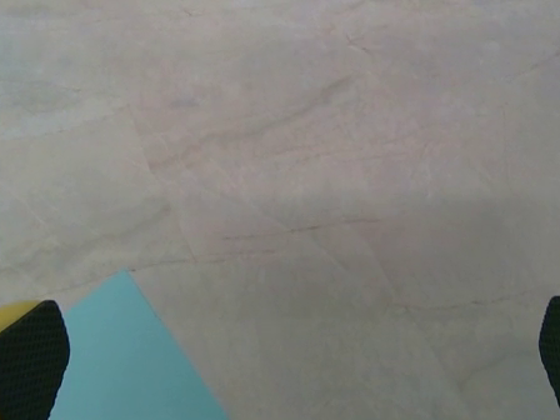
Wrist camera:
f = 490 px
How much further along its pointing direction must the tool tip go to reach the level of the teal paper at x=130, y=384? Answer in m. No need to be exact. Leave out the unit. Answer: 0.04
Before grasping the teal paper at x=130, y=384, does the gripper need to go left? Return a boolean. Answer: True
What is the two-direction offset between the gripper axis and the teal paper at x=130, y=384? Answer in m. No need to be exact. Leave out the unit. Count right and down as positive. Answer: -0.06, 0.07
